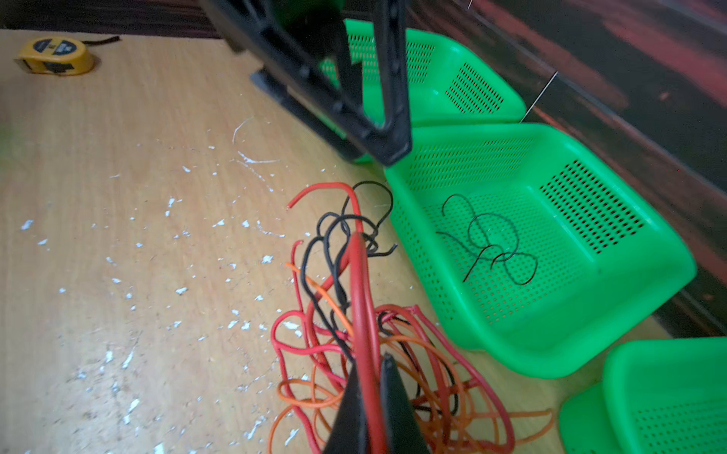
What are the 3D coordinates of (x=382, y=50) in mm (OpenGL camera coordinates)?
(4, 60, -95)

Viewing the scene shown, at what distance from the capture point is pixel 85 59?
353 mm

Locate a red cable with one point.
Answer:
(359, 275)

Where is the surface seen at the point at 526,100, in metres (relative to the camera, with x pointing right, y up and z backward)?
(0.287, 0.214, -0.472)

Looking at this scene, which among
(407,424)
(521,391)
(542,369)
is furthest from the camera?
(521,391)

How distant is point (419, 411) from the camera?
0.459ft

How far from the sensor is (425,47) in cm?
53.0

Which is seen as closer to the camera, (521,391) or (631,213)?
(521,391)

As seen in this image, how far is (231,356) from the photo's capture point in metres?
0.221

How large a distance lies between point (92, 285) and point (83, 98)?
0.872 feet

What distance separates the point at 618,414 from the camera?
0.180 metres

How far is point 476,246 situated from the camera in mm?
355

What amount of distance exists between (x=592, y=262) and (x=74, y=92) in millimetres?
769

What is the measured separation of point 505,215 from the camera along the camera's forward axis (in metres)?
0.411

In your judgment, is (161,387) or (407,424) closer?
(407,424)

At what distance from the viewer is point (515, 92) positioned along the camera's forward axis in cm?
46.6

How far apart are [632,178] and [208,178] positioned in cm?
59.6

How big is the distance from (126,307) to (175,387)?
8.2 cm
